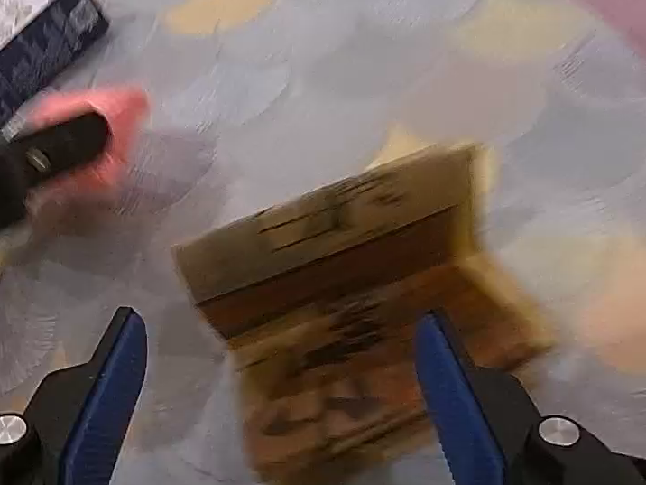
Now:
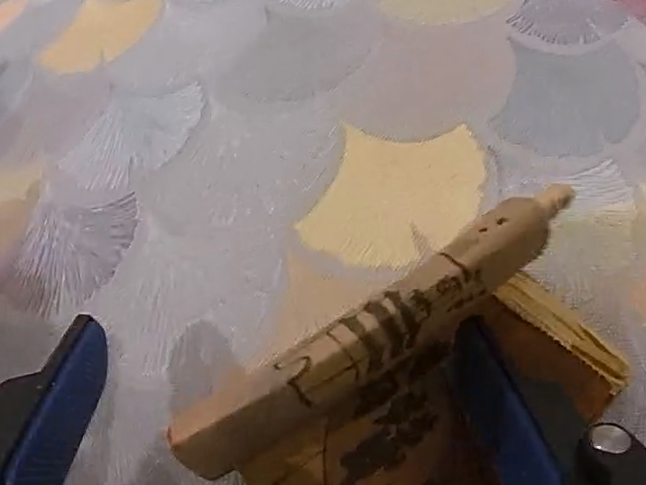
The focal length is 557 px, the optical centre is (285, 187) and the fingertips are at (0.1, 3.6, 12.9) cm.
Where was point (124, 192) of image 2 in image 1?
[210, 136]
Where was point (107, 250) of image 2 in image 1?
[185, 177]
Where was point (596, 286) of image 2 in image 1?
[551, 298]
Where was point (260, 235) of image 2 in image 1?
[301, 190]
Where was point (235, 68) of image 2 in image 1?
[321, 59]
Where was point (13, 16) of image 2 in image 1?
out of view
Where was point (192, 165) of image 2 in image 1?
[267, 127]
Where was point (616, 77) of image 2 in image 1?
[630, 133]
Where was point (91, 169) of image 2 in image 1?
[188, 113]
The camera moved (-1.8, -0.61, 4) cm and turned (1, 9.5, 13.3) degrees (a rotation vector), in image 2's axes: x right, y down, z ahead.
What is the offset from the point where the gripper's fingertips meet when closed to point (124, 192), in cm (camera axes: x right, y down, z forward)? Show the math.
In image 1: (210, 136)
Lens distortion: too large to triangulate
Estimated depth ≈ 17.1 cm
Right of the camera ≈ -5.1 cm
Down from the camera ≈ 0.2 cm
Offset = (right, down, depth) - fingertips = (-5.1, 0.2, 17.1) - (0.1, 3.6, 12.9) = (-5.2, -3.4, 4.2) cm
Between the fingers? no
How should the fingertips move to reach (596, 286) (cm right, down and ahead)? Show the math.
In image 1: (551, 298)
Lens distortion: significant, but it mostly cancels in the depth
Corrected for the turn = (551, 298) rotated by (-1, -9.5, -13.3) degrees = (464, 251)
Disparity in x = 464 - 596 = -132 px
Pixels from centre = 464 - 285 = 179 px
Depth = (focal length × move right - pixels from centre × move ahead) / disparity = (557 × (-1.8) - 179 × 4) / (-132) = (-1002.6 - 716) / (-132) = -1718.6 / (-132) = 13.0 cm
Right of the camera ≈ 8.3 cm
Down from the camera ≈ 2.6 cm
Offset = (right, down, depth) - fingertips = (8.3, 2.6, 13.0) - (0.1, 3.6, 12.9) = (8.2, -1.0, 0.1) cm
Between the fingers? no
